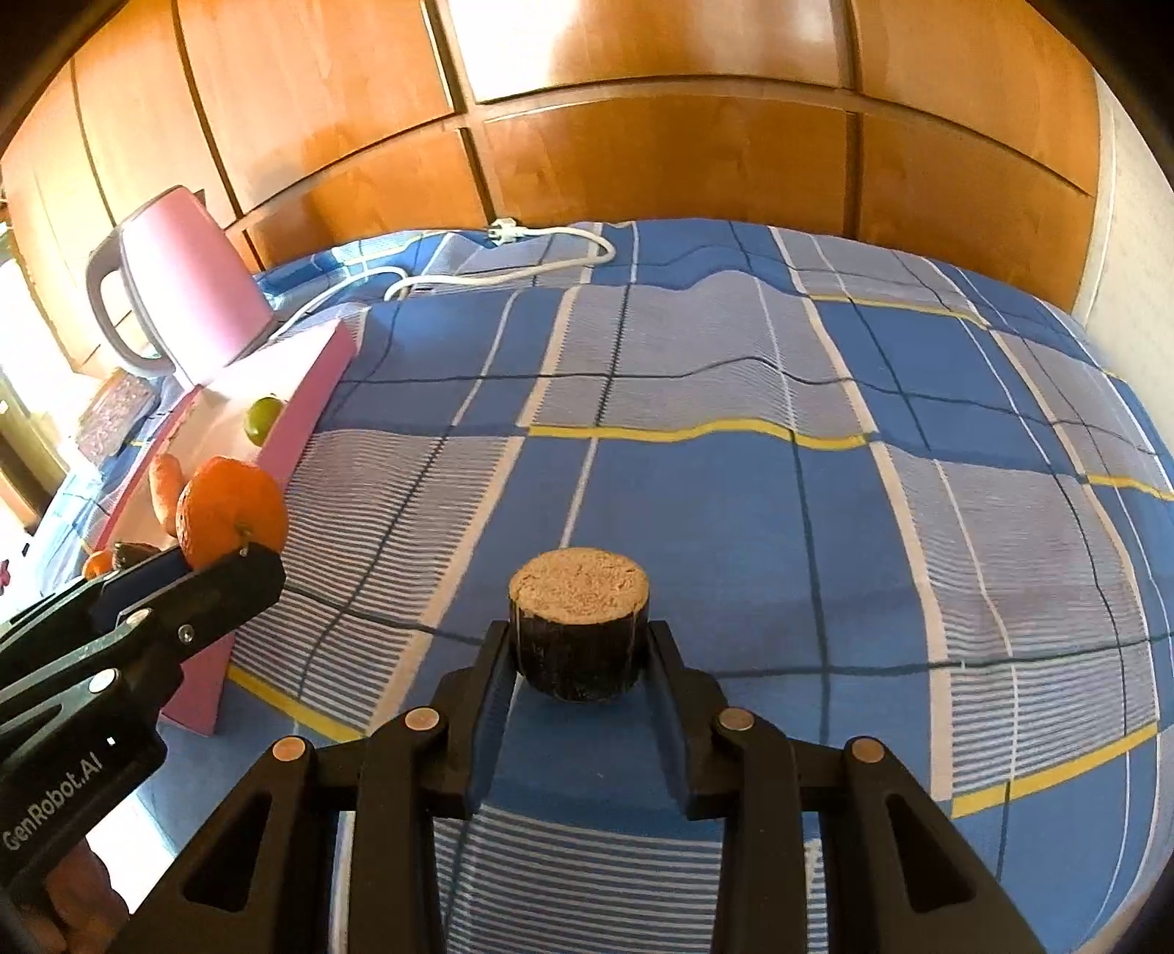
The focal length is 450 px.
Splitting the photo down the middle, which half would be safe to throw away if the orange located at [230, 505] is needed, right or left?
right

If the arm picks up objects in order from the right of the image to the left, which does it grab first, the cut cylinder located at [577, 601] or the orange located at [230, 505]?
the cut cylinder

